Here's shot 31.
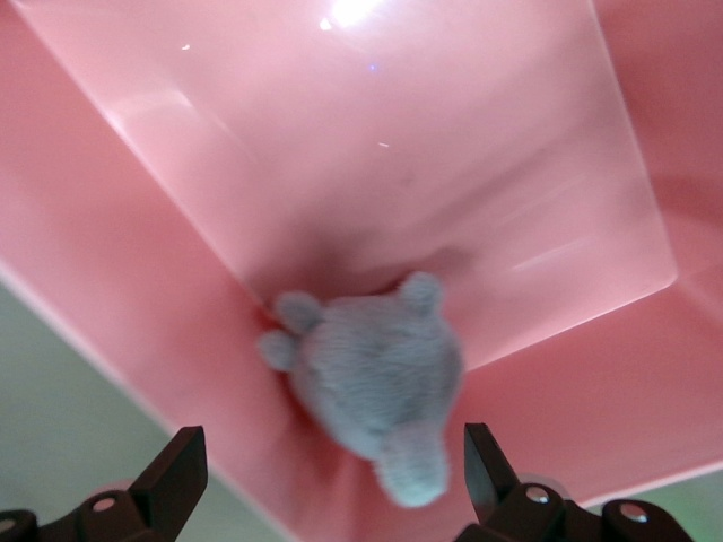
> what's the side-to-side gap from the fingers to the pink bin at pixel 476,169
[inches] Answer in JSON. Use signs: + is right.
{"right_in": 2.7}
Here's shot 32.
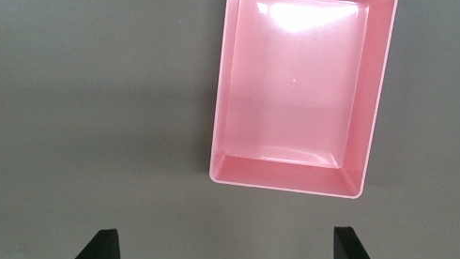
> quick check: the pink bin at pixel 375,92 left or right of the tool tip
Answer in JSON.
{"estimate": "right"}
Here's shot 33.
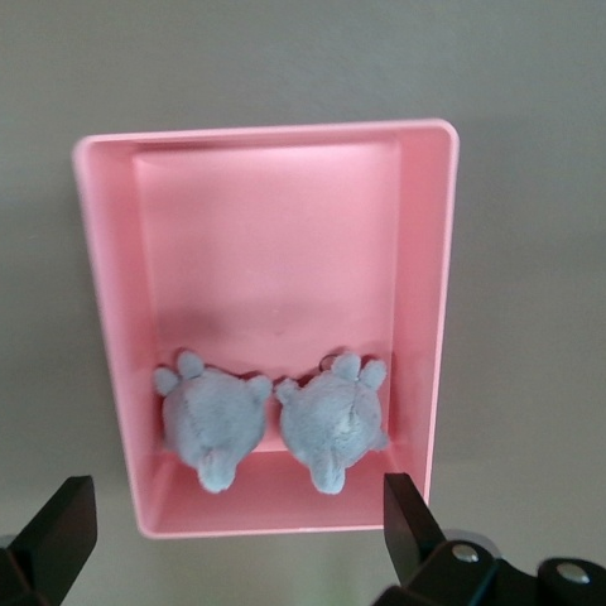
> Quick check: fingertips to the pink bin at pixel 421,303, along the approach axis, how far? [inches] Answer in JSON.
{"estimate_in": 8.7}
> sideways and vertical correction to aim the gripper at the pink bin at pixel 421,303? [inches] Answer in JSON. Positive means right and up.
{"right_in": 5.1, "up_in": 1.4}
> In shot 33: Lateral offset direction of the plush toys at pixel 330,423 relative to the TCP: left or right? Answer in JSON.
{"estimate": "right"}
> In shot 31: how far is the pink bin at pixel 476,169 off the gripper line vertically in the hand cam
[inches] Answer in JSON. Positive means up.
{"up_in": 4.1}
